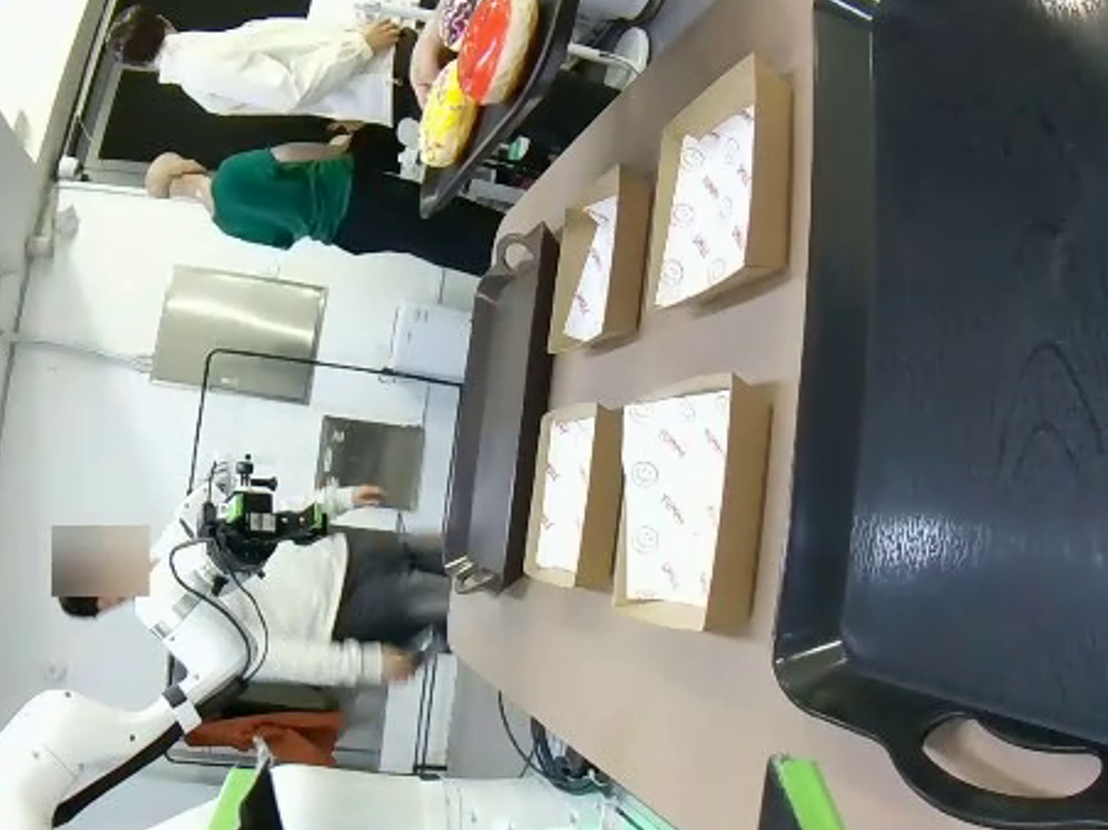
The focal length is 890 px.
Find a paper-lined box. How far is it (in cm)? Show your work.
Position in the image: (571, 551)
Edges: (566, 586), (586, 403)
Apparent span = √((586 − 566)² + (586 − 403)²) = 184 px
Actual span ≈ 14.8 cm
Depth = focal length × actual span ÷ apparent span = 890 × 14.8 ÷ 184 = 71.6 cm
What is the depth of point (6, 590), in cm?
380.2
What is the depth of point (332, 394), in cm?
413.7
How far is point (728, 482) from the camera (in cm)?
47.1
